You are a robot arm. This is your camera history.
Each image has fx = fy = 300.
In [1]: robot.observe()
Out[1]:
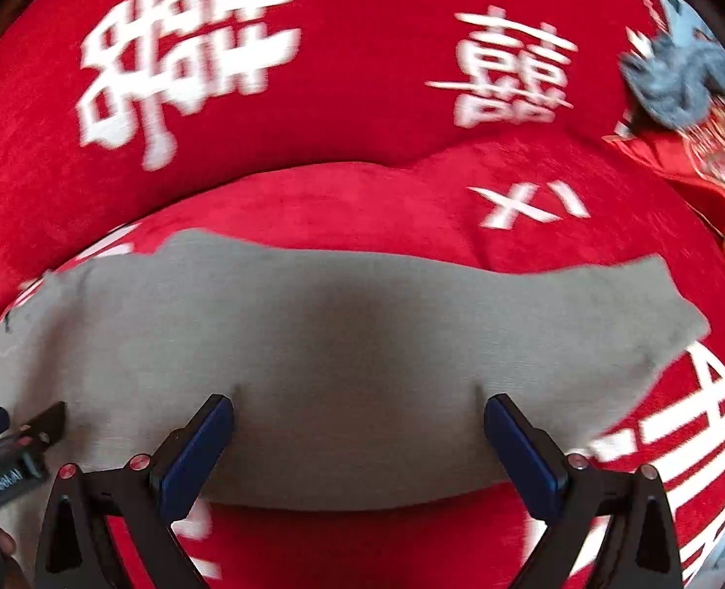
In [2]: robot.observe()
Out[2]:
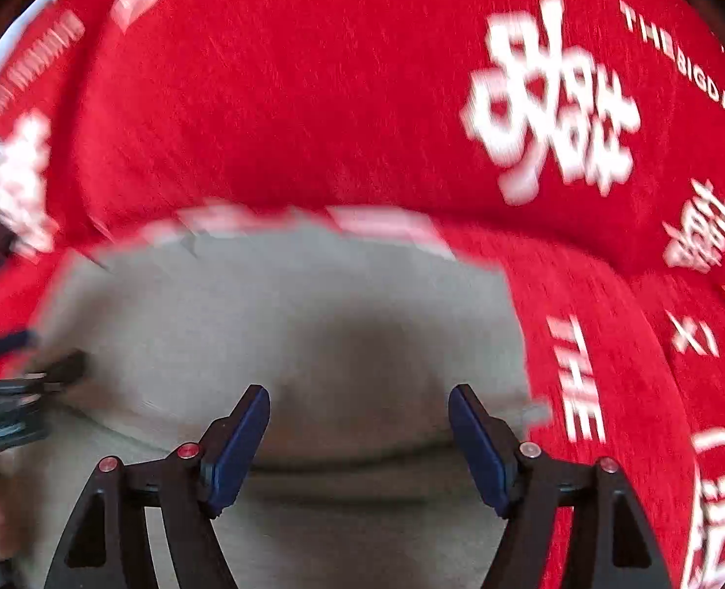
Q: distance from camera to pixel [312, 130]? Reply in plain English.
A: Around 219 millimeters.
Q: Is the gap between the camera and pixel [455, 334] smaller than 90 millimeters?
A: no
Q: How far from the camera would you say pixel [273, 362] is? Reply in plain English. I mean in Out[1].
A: Looks like 127 millimeters.
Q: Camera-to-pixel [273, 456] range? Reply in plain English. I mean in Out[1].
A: 104 millimeters.
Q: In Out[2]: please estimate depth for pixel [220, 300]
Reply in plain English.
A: Around 206 millimeters.
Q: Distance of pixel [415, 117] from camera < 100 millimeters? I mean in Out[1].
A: no
